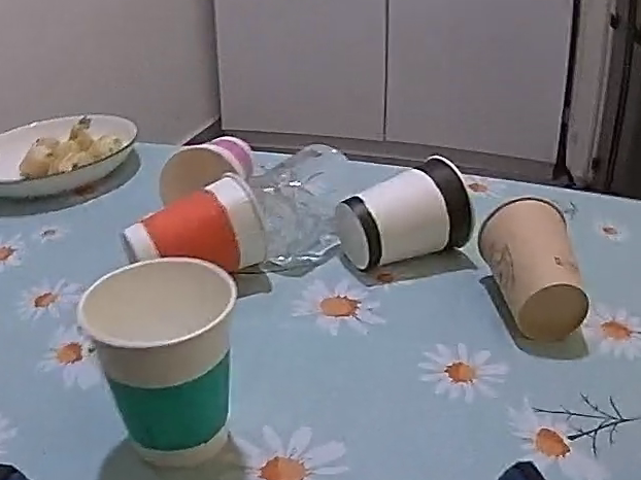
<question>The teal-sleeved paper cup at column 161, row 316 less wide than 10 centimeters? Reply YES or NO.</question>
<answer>YES.</answer>
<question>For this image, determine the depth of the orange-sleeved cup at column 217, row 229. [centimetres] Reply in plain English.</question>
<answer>Looking through the camera, the orange-sleeved cup at column 217, row 229 is about 43.8 centimeters away.</answer>
